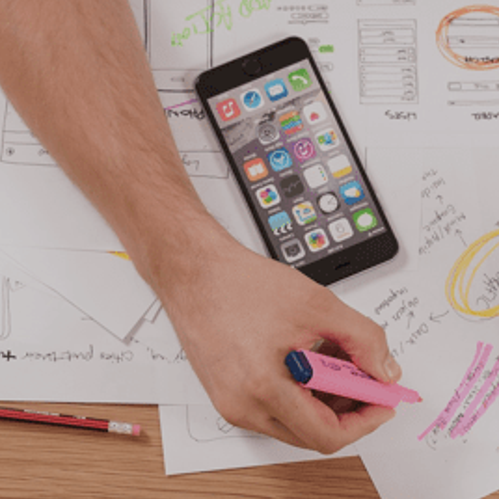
* **the pink highlighter marker at 345,380 camera range (cm):** 59.0
* **width of the pink highlighter marker at 345,380 in scene (cm):** 1.9
